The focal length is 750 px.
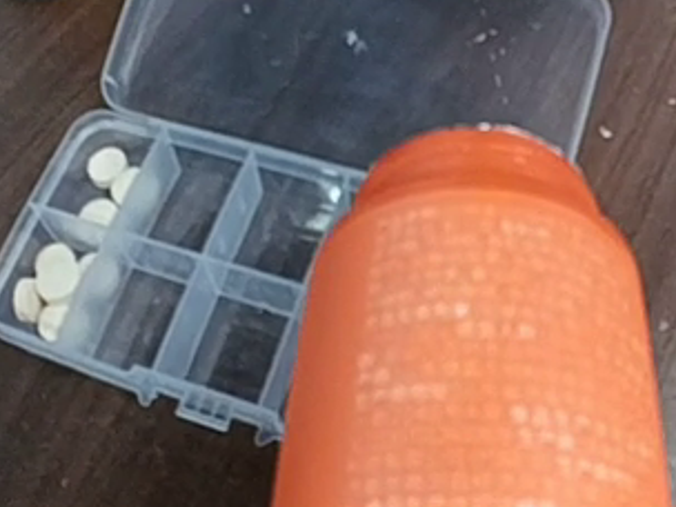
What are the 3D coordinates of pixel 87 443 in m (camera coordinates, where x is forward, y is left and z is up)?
(0.172, 0.061, -0.045)

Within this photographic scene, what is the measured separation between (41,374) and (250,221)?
67 millimetres

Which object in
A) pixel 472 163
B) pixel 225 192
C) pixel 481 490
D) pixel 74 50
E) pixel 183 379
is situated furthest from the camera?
pixel 74 50

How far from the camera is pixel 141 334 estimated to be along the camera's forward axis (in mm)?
183

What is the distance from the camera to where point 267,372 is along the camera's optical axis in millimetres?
177

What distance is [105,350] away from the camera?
0.181m

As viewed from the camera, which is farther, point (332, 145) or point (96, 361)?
point (332, 145)

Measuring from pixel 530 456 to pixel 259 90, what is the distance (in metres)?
0.167

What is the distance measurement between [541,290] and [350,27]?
15.7cm

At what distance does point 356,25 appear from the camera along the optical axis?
222 mm

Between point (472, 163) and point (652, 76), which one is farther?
point (652, 76)

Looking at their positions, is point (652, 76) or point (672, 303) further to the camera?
point (652, 76)

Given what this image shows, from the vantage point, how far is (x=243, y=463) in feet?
0.553

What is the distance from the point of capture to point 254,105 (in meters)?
0.215

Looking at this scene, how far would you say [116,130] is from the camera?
0.211m

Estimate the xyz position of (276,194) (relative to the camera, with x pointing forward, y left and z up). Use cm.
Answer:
(19.9, 1.6, 1.6)

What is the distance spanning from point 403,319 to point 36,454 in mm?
126

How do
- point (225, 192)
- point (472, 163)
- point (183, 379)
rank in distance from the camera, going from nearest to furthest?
point (472, 163), point (183, 379), point (225, 192)

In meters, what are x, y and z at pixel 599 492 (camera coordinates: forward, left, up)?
(0.070, -0.026, -0.024)

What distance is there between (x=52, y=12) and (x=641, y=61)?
198 mm

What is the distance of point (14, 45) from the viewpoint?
23.3 centimetres

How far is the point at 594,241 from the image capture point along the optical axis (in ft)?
0.308

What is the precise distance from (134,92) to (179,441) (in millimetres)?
106
